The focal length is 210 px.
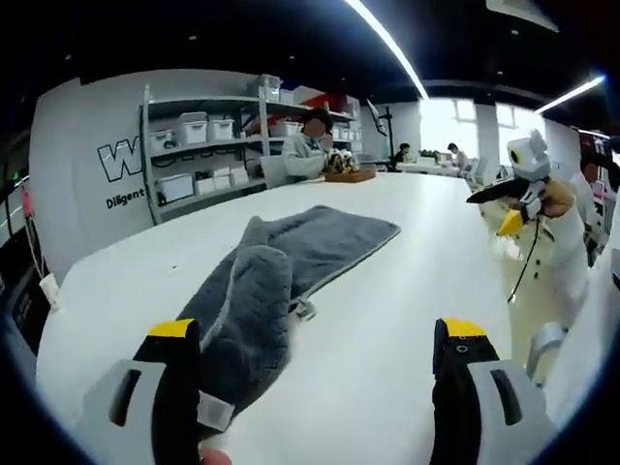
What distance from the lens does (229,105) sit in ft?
6.958

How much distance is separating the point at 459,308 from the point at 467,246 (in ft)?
0.720

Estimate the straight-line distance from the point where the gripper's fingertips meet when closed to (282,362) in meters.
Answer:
0.106

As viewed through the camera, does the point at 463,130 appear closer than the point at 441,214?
No

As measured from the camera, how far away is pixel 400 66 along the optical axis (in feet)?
9.136

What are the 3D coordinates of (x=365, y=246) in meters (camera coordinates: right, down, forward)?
(0.105, 0.028, 0.405)

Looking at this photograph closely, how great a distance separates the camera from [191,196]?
204.1 cm

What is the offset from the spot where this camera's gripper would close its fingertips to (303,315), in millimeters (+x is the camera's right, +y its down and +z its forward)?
(-10, 54, 122)

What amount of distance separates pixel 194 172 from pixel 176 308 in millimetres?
2628

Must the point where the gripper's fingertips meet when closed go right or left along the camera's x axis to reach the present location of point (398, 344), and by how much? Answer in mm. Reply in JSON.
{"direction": "right", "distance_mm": 95}

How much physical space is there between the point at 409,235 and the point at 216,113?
118.54 inches

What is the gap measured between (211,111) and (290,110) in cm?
129.8

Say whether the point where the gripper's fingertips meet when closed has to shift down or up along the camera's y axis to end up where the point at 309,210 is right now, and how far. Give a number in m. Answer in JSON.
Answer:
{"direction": "up", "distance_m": 0.122}

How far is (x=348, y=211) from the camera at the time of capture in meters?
0.672

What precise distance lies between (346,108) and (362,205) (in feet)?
15.498

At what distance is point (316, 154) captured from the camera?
1587mm

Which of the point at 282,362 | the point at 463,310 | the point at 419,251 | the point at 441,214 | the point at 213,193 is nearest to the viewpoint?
the point at 282,362

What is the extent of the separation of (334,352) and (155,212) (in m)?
2.047

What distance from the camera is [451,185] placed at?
1.085 meters

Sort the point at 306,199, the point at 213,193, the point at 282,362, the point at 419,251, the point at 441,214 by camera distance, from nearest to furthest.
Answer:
the point at 282,362
the point at 419,251
the point at 441,214
the point at 306,199
the point at 213,193

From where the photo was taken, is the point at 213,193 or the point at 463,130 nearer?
the point at 213,193

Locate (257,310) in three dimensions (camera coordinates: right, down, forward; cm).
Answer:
(-6.3, 8.7, 21.2)

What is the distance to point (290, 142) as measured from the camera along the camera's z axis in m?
1.476

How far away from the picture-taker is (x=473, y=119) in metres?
3.644

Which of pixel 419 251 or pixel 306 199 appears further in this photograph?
pixel 306 199

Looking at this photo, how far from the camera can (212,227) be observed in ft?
2.124

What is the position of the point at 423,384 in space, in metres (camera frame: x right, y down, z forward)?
(0.103, 0.141, 0.132)
